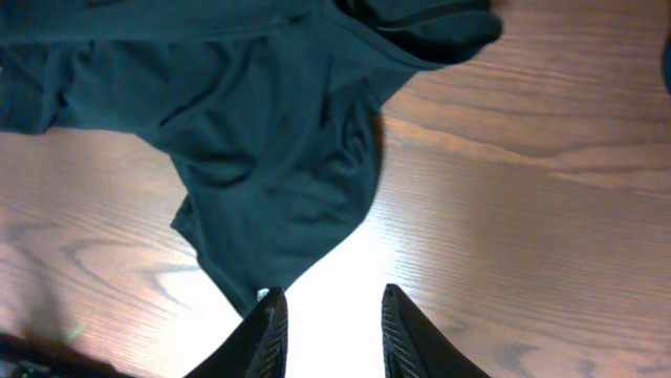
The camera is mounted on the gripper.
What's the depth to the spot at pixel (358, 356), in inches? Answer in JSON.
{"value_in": 15.6}

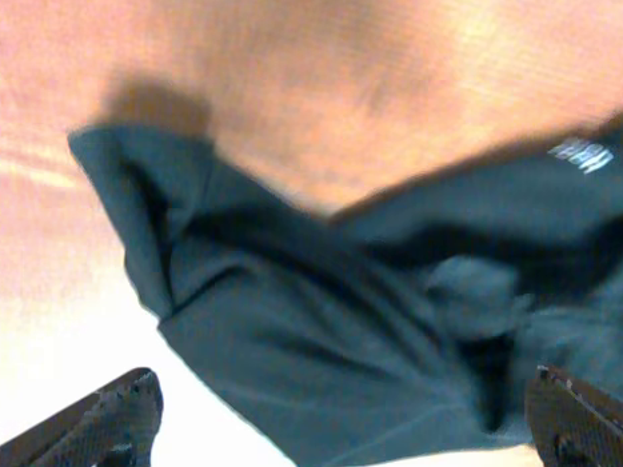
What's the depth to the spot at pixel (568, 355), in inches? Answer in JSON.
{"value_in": 9.7}

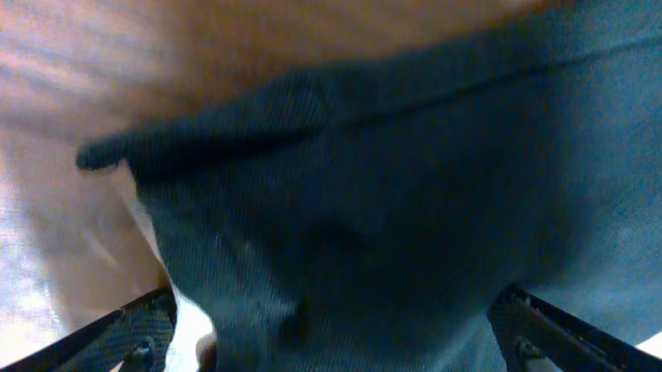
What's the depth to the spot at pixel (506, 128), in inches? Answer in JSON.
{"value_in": 4.0}

